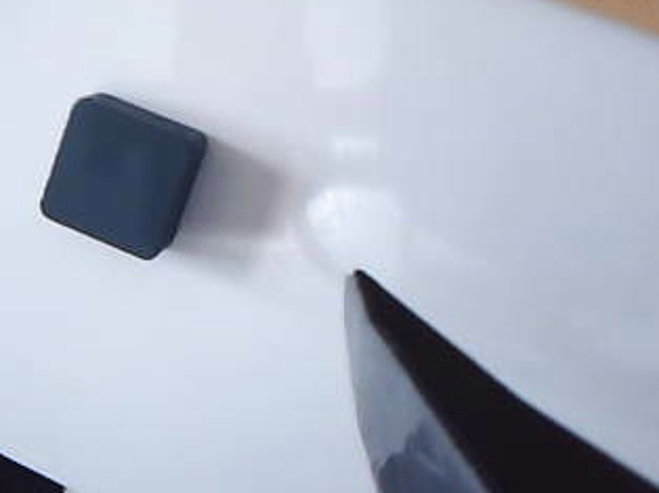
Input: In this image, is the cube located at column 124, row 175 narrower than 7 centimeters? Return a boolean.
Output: true
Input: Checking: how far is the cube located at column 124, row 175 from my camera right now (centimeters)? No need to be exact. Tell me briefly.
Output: The distance from the camera to the cube located at column 124, row 175 is 22 centimeters.
